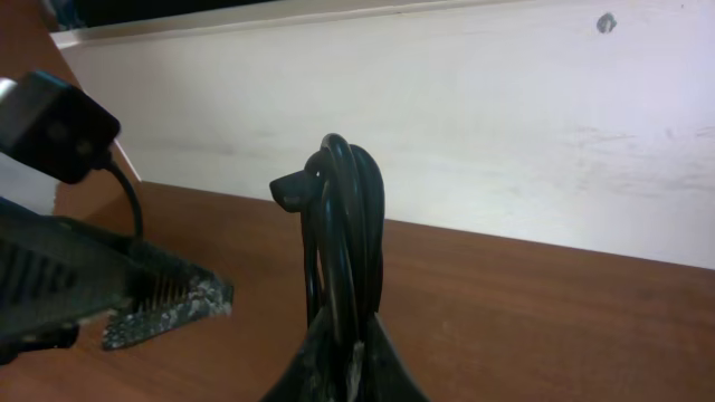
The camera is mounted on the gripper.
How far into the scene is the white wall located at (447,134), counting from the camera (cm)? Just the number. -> 55.3
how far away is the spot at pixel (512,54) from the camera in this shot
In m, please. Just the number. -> 0.451
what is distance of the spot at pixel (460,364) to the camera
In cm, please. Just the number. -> 45.6
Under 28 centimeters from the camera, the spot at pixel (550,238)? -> no
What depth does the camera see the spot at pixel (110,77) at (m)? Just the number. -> 0.823
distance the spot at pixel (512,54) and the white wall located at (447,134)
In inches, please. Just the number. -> 5.6
